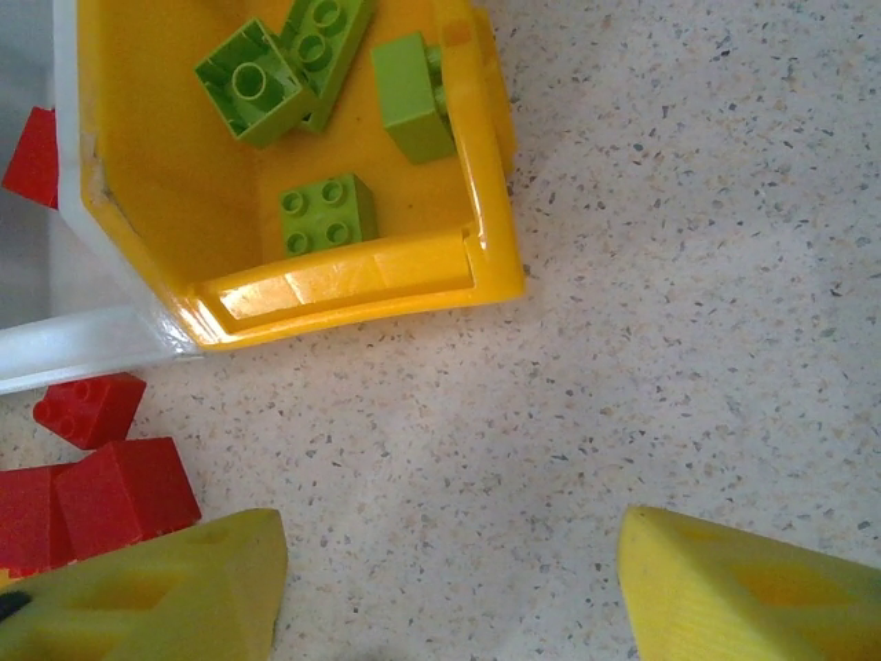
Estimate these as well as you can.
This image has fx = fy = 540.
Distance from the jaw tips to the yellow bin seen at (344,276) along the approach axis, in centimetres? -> The yellow bin seen at (344,276) is 9.5 centimetres ahead.
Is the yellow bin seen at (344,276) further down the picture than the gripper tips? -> No.
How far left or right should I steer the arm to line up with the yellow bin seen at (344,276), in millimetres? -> Best guess: 33 millimetres to the left.
